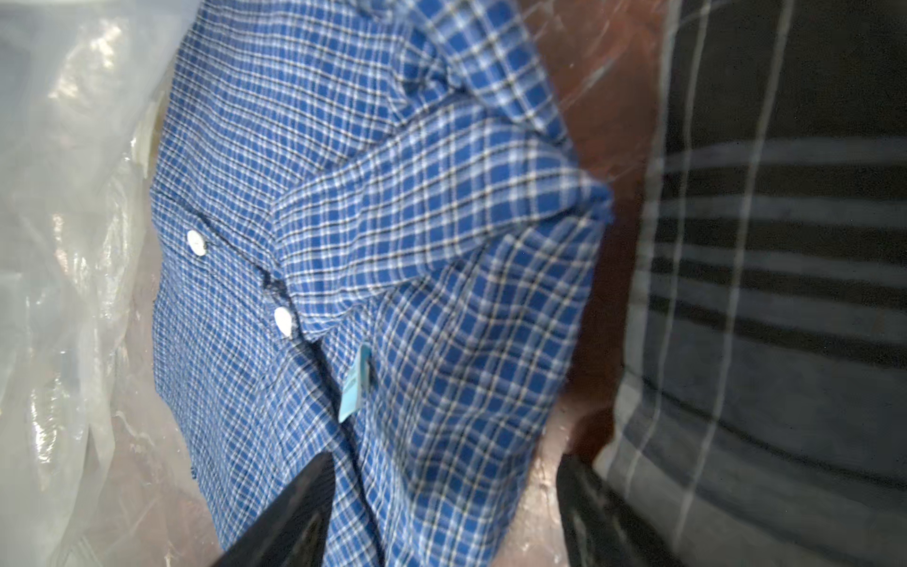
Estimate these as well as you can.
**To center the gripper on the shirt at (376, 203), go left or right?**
left

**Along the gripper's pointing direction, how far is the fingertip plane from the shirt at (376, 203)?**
0.044 m

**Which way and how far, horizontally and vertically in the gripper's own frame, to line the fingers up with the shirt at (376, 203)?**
left 0.024 m, then up 0.063 m

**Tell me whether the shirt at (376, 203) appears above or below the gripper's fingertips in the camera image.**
above

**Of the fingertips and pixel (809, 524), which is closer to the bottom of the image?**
pixel (809, 524)

